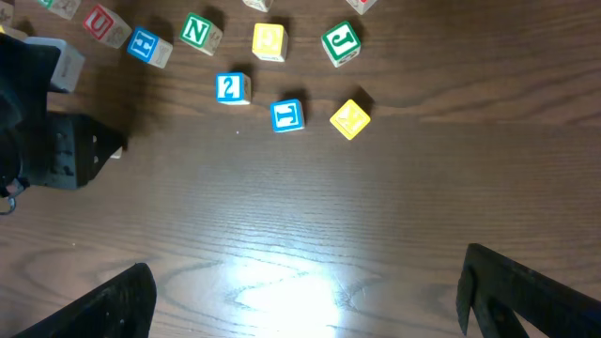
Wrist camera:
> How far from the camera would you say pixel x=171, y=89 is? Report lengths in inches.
~14.3 in
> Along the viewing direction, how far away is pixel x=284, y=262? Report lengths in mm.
~365 mm
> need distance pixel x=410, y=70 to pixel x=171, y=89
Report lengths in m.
~0.275 m
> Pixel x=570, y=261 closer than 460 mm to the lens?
yes
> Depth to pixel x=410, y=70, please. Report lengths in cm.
~32.5 cm
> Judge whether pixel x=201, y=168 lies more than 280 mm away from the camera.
yes
